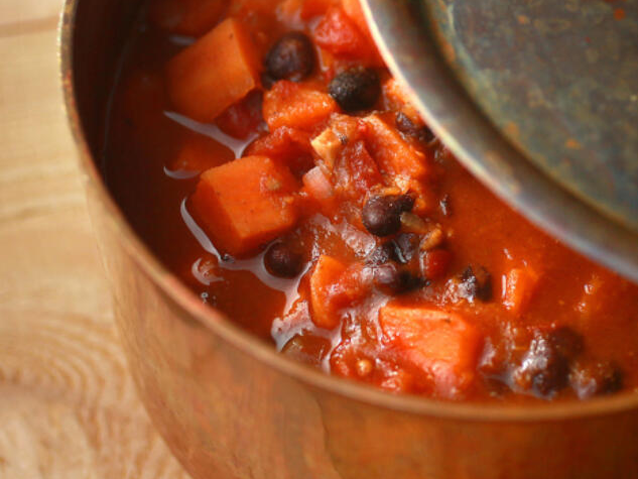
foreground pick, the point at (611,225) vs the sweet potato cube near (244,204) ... the point at (611,225)
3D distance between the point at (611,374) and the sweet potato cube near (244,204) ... 0.094 m
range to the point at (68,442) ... 0.470 m
